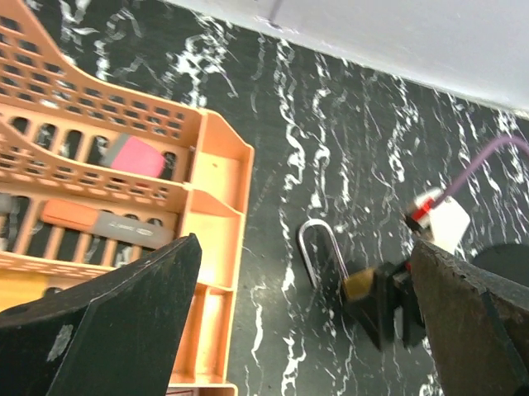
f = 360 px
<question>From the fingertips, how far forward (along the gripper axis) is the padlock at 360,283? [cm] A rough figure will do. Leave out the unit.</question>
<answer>12</answer>
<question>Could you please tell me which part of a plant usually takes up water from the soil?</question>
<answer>The roots</answer>
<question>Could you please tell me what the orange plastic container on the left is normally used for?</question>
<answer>Storing and organising items</answer>
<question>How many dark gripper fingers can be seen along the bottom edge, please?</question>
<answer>Two</answer>
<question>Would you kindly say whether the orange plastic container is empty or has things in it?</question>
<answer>It has things in it</answer>
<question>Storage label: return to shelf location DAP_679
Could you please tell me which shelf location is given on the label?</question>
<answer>DAP_679</answer>
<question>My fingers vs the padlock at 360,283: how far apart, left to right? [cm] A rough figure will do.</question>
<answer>right: 7</answer>
